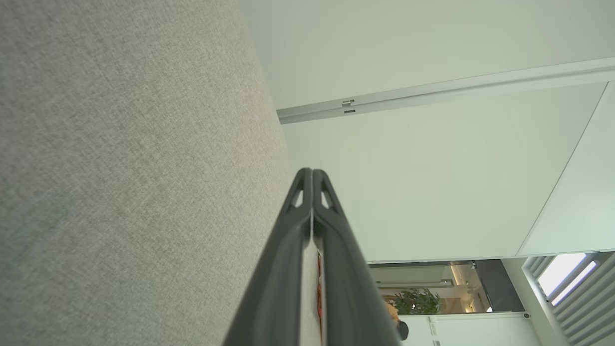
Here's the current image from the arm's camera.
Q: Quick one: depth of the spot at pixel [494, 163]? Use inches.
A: Depth: 32.8 in.
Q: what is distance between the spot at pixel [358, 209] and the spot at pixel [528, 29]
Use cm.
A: Somewhere around 78.1 cm.
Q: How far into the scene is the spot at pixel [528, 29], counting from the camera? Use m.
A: The camera is 0.556 m from the spot at pixel [528, 29].
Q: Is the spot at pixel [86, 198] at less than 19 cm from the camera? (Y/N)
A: Y
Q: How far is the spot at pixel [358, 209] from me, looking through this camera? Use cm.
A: Close to 105.8 cm.
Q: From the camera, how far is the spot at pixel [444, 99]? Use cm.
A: Roughly 69.7 cm.
